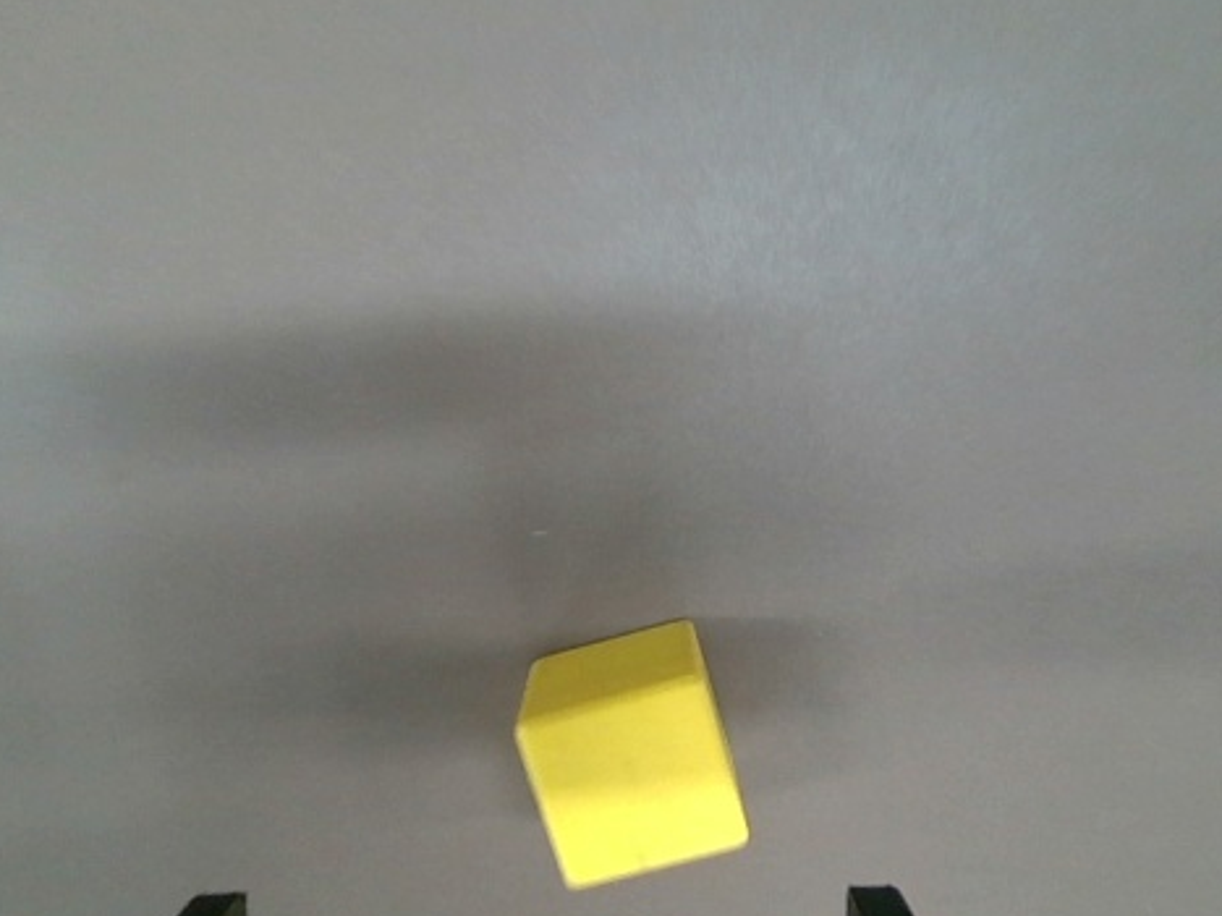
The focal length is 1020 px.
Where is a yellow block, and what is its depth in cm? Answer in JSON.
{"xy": [618, 723], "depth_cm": 24.5}
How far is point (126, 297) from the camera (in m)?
0.275
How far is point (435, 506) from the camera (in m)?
0.287
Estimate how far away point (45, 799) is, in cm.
31.2
